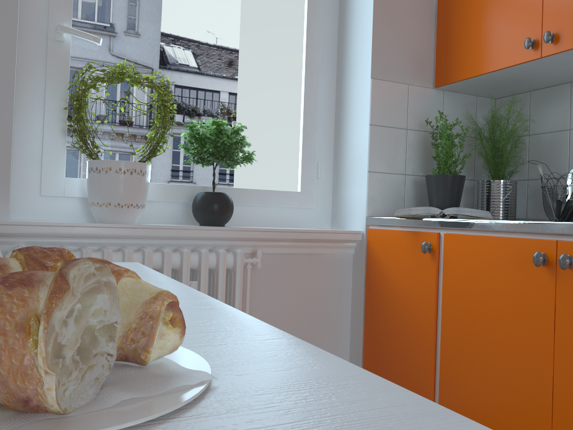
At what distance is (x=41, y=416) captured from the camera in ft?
0.64

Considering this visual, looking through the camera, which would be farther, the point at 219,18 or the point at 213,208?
the point at 219,18

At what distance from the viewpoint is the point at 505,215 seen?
2206 millimetres

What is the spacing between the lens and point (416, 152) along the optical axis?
90.3 inches

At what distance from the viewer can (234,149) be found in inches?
81.6

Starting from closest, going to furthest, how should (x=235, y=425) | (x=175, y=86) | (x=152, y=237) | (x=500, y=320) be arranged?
(x=235, y=425) → (x=500, y=320) → (x=152, y=237) → (x=175, y=86)

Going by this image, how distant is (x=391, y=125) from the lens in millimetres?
2234

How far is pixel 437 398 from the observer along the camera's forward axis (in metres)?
1.82

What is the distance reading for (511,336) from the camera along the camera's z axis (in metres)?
1.55

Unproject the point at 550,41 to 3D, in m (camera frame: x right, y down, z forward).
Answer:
(0.86, -0.57, 1.82)

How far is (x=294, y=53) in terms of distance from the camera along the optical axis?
91.5 inches

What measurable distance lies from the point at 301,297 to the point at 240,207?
0.44 meters

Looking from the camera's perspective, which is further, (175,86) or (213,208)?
(175,86)

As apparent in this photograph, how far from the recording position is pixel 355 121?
2280 mm

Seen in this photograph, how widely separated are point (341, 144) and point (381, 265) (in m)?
0.58

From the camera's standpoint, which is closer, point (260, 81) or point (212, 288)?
point (212, 288)

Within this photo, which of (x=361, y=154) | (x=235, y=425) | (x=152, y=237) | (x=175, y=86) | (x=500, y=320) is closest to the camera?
(x=235, y=425)

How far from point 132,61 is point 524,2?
1415mm

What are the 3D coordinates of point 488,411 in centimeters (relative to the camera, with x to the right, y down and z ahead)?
(58, 56, 161)

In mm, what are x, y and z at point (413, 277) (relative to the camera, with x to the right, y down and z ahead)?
(440, 214, 1920)

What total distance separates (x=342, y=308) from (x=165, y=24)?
1.32 meters

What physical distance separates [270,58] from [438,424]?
2.18 metres

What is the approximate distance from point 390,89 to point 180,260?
1.09 metres
